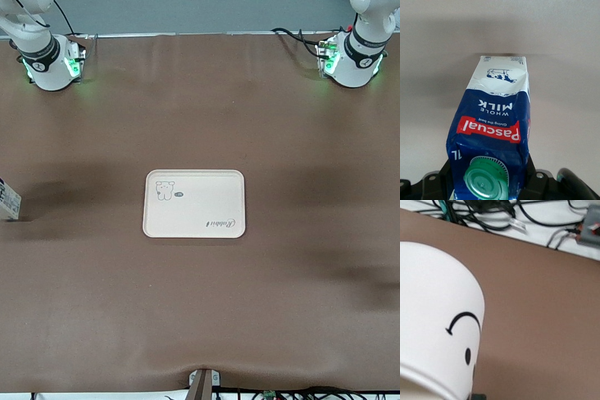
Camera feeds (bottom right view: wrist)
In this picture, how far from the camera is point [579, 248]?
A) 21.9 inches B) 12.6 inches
A

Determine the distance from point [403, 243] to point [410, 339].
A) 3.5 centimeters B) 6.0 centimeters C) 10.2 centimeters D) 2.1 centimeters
B

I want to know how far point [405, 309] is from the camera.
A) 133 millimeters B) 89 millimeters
A

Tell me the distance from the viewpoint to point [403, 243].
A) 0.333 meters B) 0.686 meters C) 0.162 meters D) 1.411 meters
C

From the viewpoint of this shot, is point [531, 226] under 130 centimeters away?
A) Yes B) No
A

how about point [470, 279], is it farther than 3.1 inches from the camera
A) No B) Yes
B

